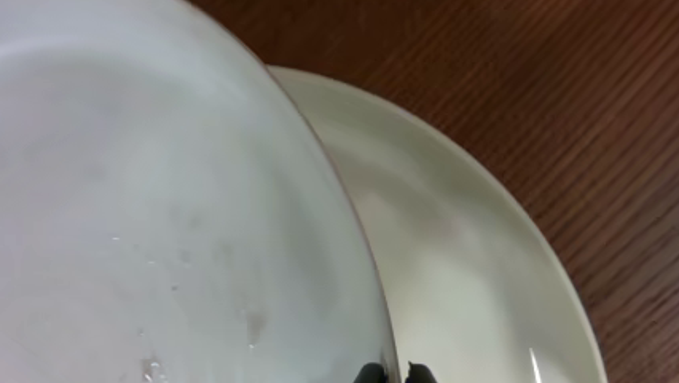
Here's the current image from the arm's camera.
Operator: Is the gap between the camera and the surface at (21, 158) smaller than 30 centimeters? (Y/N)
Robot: Y
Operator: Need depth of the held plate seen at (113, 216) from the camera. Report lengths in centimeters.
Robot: 13.7 centimeters
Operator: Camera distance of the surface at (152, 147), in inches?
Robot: 5.1 inches
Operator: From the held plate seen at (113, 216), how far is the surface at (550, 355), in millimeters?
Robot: 119 millimeters
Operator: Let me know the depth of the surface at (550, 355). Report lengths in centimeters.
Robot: 13.3 centimeters
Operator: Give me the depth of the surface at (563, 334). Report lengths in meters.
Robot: 0.132 meters
